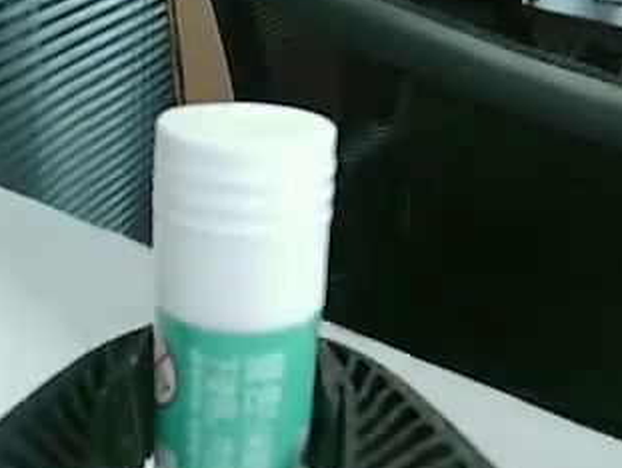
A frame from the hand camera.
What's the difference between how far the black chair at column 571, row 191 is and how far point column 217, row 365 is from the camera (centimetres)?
around 31.9 cm
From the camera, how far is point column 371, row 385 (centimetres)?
around 11.9 cm
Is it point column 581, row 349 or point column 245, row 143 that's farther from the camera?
point column 581, row 349
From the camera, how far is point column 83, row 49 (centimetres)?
around 103.8 cm
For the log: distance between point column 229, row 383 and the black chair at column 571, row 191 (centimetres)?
around 34.7 cm
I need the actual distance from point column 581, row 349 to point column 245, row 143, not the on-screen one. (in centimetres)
around 44.0 cm
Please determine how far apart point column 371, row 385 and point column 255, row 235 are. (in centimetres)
around 2.7 cm
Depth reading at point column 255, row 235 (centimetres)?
around 10.9 cm
